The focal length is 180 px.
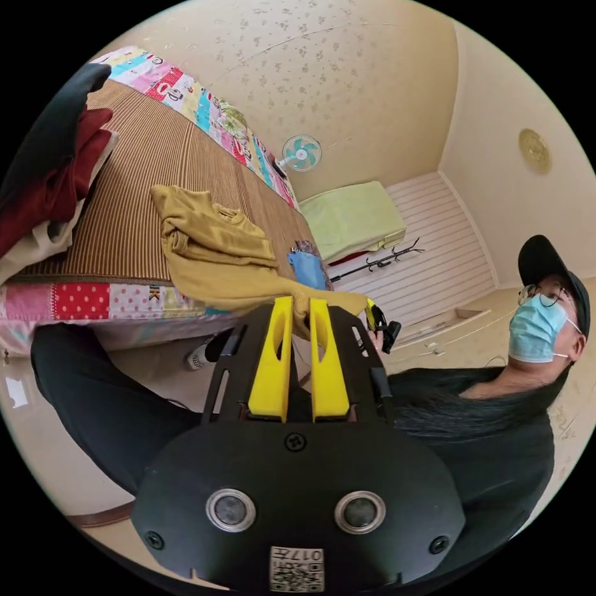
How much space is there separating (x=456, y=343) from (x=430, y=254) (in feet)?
5.447

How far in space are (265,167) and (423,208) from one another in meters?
2.431

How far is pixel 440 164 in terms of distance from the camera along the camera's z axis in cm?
181.2

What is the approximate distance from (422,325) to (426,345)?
44.11 inches

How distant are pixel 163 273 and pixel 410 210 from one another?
10.056 feet

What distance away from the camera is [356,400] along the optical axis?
6.2 cm

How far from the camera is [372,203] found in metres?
2.133

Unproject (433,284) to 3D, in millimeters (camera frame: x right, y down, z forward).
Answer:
(1967, -199, 2164)

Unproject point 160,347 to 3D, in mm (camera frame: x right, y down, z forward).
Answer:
(-685, 240, 726)

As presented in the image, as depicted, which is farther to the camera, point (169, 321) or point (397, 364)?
point (397, 364)

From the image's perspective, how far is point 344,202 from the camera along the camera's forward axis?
2.191 m

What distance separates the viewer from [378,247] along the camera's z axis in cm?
231.9

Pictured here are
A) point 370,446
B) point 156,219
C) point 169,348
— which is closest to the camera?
point 370,446

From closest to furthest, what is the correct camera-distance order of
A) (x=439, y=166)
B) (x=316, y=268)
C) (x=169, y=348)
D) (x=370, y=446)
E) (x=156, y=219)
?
(x=370, y=446)
(x=156, y=219)
(x=169, y=348)
(x=316, y=268)
(x=439, y=166)

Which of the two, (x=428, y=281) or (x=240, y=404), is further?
(x=428, y=281)

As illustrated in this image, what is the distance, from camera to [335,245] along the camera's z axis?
2.235 m

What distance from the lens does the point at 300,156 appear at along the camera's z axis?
132.1 cm

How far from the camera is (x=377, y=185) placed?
7.026ft

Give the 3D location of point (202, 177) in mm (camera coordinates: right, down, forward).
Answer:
(-335, -420, 499)

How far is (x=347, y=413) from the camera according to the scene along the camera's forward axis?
59 millimetres

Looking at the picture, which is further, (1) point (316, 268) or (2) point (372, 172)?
(2) point (372, 172)

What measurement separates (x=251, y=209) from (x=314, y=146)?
1097 mm

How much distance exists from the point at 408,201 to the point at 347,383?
3161mm
